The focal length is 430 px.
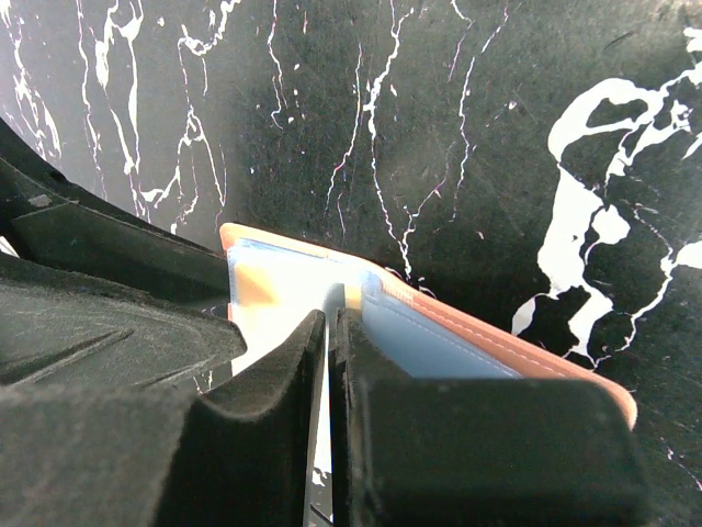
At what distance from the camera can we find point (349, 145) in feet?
0.44

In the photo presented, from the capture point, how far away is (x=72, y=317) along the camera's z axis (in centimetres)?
12.4

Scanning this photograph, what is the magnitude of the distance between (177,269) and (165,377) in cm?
4.6

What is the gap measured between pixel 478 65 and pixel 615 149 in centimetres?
3.7

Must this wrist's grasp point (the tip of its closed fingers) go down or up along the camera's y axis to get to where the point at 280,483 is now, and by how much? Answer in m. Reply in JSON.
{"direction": "down", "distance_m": 0.020}

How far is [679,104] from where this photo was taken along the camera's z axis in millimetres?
83

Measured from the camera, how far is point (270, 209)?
0.17 meters

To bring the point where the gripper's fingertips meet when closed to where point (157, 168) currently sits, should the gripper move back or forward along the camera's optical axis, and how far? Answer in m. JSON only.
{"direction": "forward", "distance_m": 0.055}

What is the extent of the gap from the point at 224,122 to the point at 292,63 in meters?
0.04

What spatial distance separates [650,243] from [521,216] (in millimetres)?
28

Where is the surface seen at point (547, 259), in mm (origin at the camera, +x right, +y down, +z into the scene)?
(49, -2, 108)

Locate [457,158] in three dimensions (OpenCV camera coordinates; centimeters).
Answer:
(2.8, -2.9, 11.4)

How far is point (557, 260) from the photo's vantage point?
10.7 cm

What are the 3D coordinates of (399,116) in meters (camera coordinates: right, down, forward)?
(0.013, -0.042, 0.120)

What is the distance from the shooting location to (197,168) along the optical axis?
7.27 inches

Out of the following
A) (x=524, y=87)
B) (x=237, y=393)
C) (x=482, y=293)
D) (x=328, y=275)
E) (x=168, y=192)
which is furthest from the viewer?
(x=168, y=192)

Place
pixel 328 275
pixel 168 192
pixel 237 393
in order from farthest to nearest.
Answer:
1. pixel 168 192
2. pixel 328 275
3. pixel 237 393

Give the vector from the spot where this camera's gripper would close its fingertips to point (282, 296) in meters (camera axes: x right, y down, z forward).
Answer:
(-0.018, -0.006, 0.015)

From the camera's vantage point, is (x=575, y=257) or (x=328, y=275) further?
(x=328, y=275)

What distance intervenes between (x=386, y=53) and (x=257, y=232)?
0.09 metres

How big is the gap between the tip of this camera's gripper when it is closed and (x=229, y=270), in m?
0.05

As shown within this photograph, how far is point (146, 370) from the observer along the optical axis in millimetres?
136

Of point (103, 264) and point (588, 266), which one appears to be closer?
point (588, 266)

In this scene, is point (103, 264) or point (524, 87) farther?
point (103, 264)

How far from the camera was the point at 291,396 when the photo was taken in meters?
0.09

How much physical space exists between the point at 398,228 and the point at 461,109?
0.129 feet

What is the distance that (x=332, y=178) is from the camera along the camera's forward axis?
0.14m
